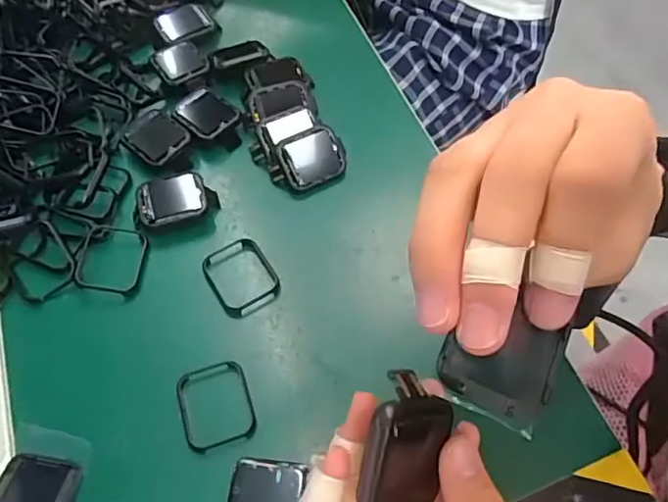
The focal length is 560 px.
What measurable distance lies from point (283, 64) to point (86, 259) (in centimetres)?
19.5

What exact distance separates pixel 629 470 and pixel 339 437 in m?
0.177

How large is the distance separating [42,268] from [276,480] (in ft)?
0.635

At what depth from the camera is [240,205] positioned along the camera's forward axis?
37.8 centimetres

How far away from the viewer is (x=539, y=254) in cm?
15.9

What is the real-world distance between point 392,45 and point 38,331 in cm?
52.1

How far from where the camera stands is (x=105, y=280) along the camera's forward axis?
336 mm

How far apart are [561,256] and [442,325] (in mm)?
38

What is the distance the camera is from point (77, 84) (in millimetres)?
405

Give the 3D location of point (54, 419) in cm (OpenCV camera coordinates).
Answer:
(-14.9, 9.0, 30.0)

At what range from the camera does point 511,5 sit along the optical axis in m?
0.675

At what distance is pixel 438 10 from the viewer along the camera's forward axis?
2.245 ft

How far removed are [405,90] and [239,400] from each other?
18.54 inches

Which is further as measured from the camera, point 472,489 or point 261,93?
point 261,93

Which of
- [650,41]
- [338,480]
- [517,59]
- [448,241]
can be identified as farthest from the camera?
[650,41]

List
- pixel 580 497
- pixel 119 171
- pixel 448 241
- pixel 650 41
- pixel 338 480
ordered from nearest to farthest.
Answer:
pixel 448 241 < pixel 338 480 < pixel 580 497 < pixel 119 171 < pixel 650 41

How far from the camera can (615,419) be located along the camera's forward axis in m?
0.390

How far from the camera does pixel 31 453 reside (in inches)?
11.53

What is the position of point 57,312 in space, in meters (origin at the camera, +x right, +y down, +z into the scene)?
(-0.164, 0.036, 0.334)

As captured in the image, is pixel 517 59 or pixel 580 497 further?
pixel 517 59

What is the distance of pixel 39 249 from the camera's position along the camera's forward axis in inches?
13.87

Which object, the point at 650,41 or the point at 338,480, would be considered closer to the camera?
the point at 338,480

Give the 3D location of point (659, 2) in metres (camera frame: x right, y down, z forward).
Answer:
(0.901, -0.687, 1.554)
